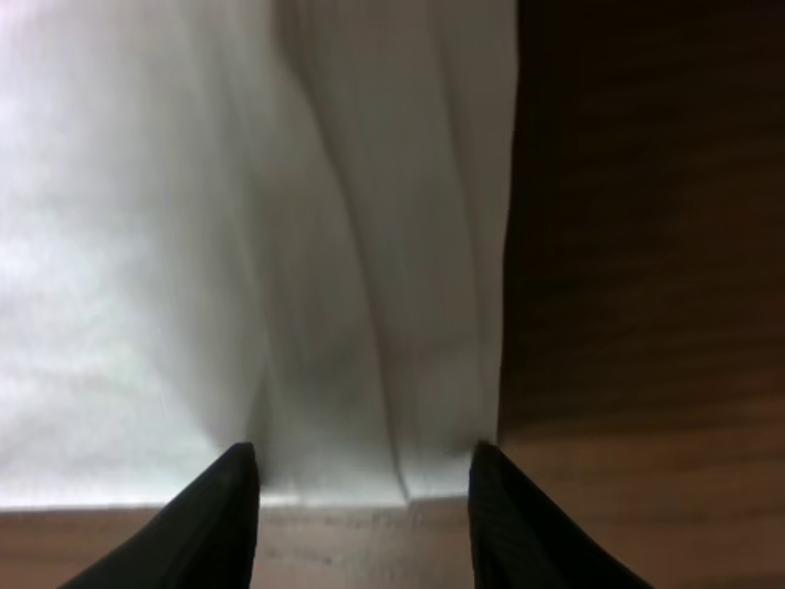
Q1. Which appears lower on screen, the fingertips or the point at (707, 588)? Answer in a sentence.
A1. In the frame, the point at (707, 588) appears lower than the fingertips.

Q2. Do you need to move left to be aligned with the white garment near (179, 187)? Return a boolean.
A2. True

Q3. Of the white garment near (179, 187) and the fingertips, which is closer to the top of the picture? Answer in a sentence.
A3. The white garment near (179, 187) is closer to the top edge than the fingertips.

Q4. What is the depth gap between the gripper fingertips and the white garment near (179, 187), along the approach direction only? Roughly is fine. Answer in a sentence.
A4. The gripper's remaining advance to be level with the white garment near (179, 187) is 0.02 m.

